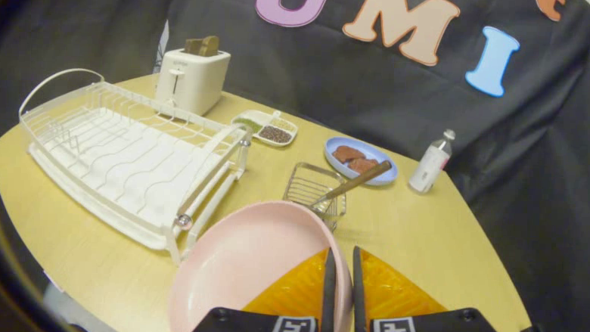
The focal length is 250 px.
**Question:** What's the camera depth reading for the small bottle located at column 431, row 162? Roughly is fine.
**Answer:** 527 mm

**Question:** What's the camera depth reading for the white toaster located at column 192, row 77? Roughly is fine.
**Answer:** 484 mm

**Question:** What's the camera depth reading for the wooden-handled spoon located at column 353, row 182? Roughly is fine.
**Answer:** 301 mm

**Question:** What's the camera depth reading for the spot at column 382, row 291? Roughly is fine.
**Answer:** 89 mm

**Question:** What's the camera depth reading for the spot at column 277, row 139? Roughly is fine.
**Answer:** 606 mm

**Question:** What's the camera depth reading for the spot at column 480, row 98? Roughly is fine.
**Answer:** 667 mm

